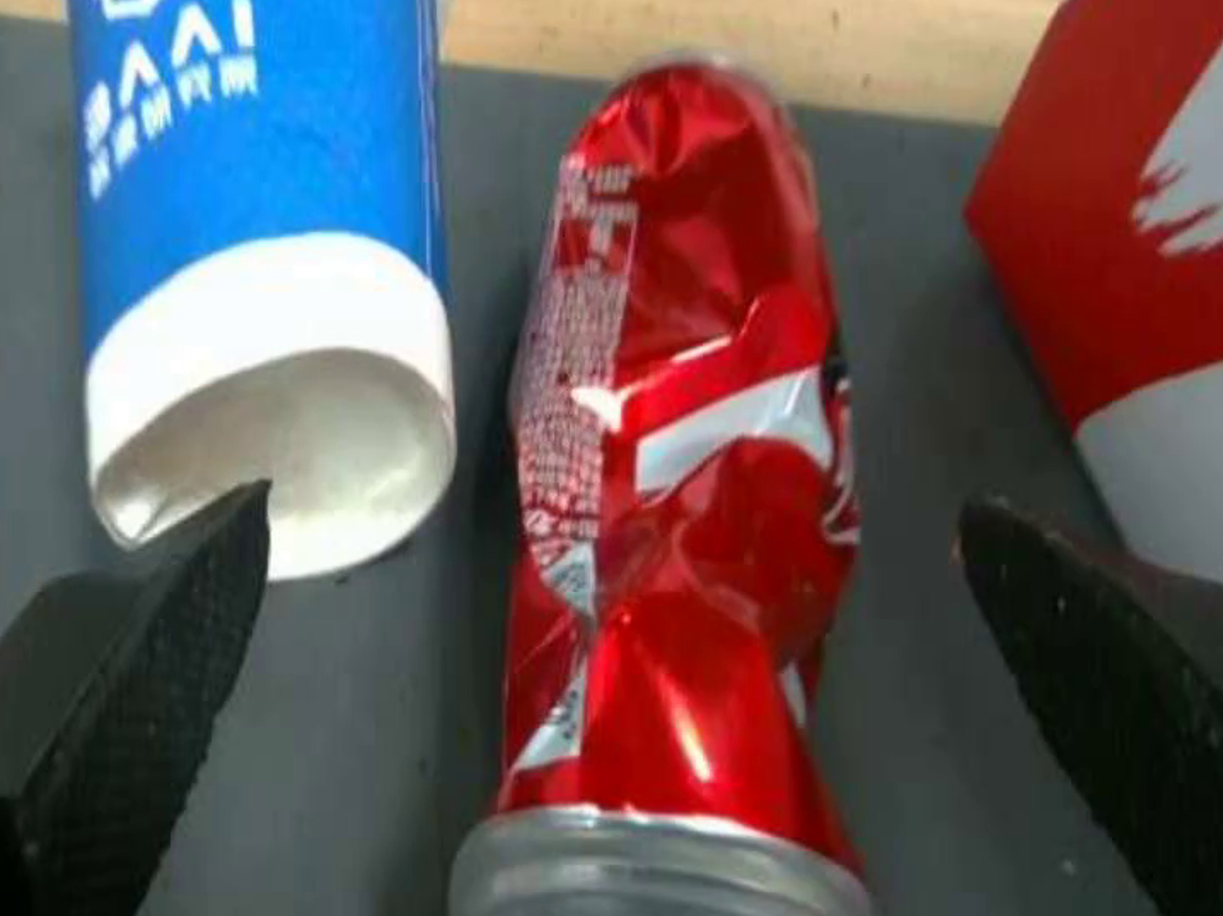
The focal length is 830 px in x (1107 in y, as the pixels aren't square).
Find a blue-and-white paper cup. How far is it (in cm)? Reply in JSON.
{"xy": [249, 197], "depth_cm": 13.0}
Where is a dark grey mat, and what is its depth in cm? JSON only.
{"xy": [916, 776], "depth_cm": 15.0}
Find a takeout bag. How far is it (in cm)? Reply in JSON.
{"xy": [1203, 246], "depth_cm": 15.2}
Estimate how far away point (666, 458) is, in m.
0.129
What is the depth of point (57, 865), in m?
0.074
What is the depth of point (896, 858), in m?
0.142
